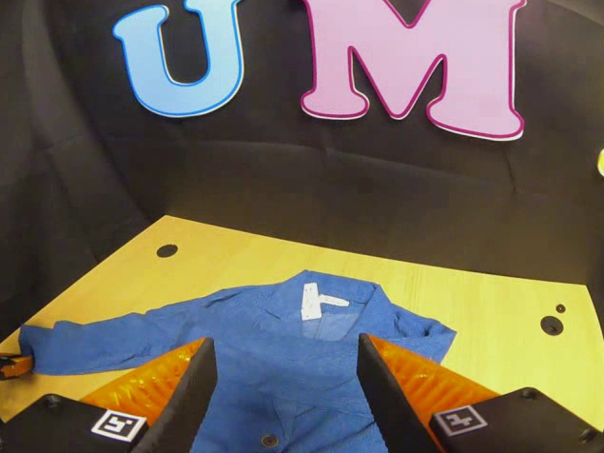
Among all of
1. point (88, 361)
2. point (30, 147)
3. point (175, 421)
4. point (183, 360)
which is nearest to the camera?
point (175, 421)

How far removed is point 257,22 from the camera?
39.5 centimetres

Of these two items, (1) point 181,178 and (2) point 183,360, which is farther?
(1) point 181,178

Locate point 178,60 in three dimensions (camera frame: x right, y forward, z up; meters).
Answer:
(-0.233, 0.473, 0.364)

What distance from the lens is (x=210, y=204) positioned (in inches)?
27.84

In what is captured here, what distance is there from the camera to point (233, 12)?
389 millimetres

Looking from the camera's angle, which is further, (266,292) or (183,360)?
(266,292)

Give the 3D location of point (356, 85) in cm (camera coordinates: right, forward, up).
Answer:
(8.6, 41.8, 24.4)

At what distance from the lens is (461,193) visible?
47.2 centimetres

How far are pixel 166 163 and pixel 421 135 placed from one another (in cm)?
55.1

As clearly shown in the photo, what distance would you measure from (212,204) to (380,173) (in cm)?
40.4

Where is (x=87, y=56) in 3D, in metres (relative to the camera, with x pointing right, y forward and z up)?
(-0.480, 0.463, 0.443)

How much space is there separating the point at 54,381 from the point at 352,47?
785 millimetres

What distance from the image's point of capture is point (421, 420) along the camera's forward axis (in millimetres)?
72

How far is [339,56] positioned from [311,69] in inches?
2.09

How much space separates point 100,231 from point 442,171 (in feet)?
2.806

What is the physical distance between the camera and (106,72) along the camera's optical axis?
49.5 centimetres

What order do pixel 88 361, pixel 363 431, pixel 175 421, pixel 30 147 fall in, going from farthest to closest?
1. pixel 30 147
2. pixel 88 361
3. pixel 363 431
4. pixel 175 421

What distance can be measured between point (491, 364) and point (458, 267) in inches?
10.25

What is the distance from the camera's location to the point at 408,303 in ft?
1.684

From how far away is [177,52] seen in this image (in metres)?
0.461

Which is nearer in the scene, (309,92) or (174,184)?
(309,92)

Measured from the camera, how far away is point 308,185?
580mm
